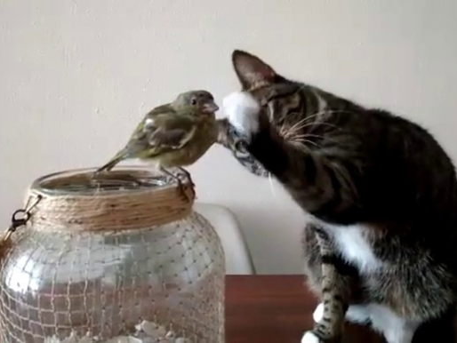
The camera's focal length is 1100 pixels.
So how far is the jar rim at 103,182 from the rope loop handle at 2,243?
The real-world distance between the jar rim at 103,182 and the rope loop handle at 2,243 is approximately 10.9 cm.
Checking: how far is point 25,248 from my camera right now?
From the viewpoint of this photo, point 25,248 is 103.8 cm away.
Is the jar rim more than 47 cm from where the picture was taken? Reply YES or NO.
YES.
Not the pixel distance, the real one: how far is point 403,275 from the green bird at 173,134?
Between point 403,275 and the green bird at 173,134, the distance is 40.2 cm.
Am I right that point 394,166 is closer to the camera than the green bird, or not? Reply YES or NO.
NO.
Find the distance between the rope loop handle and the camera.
The range from the camera to the rope loop handle is 102.0 cm.
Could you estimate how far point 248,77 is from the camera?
The camera is separated from point 248,77 by 129.2 cm.
